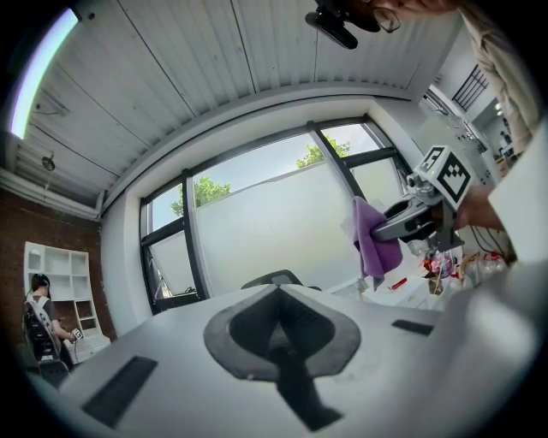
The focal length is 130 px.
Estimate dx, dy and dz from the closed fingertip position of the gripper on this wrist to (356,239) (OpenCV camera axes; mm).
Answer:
(140, -14, 99)

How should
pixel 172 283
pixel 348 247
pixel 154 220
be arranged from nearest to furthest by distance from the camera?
pixel 348 247
pixel 172 283
pixel 154 220

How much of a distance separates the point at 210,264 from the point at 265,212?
77.5 cm

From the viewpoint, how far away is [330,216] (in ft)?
3.76

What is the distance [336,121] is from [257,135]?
3.418 ft

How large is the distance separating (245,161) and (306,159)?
27.24 inches

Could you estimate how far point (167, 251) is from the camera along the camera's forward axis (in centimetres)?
132.8

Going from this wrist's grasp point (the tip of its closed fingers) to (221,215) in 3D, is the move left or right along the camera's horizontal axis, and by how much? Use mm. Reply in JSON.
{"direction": "left", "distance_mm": 559}

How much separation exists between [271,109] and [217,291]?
6.357ft

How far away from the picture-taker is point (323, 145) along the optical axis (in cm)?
123.0

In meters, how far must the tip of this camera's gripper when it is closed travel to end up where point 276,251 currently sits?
1.06

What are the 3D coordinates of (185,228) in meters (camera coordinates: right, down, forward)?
(-0.936, 0.115, 1.203)

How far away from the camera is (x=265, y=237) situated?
3.881 feet

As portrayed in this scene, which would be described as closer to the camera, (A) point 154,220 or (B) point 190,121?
(B) point 190,121

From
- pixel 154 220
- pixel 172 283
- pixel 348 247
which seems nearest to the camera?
pixel 348 247

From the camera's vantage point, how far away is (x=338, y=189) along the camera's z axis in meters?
1.19

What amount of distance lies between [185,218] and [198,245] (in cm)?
32.0

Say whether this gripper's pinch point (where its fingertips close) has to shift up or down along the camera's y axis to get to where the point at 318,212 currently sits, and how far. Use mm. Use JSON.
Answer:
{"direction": "up", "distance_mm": 103}

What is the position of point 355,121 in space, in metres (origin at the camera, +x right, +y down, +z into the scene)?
(1.114, -1.321, 1.360)

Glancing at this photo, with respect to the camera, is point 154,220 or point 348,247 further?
point 154,220

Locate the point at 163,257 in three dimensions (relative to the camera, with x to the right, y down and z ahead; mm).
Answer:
(-1428, 504, 1323)

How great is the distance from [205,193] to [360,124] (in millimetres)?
2271

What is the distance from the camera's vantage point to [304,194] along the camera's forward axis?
121.8 centimetres

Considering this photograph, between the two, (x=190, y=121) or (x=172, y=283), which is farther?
(x=172, y=283)

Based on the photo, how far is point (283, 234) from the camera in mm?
1167

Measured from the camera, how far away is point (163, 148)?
42.47 inches

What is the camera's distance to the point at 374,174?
118.6 cm
